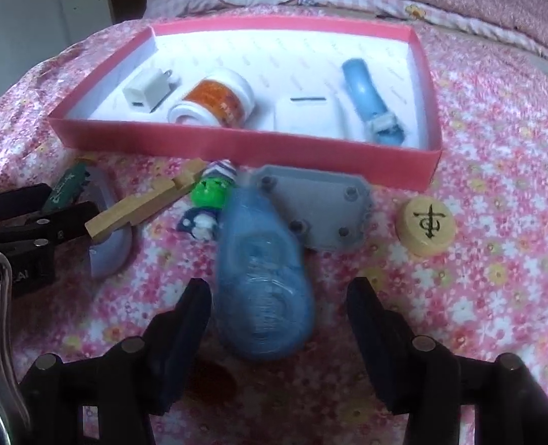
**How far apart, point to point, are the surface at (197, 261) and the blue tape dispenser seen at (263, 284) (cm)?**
Approx. 4.4 centimetres

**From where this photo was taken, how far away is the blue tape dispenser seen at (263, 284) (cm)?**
Approx. 11.8 centimetres

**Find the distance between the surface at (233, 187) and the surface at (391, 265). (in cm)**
Approx. 8.6 centimetres

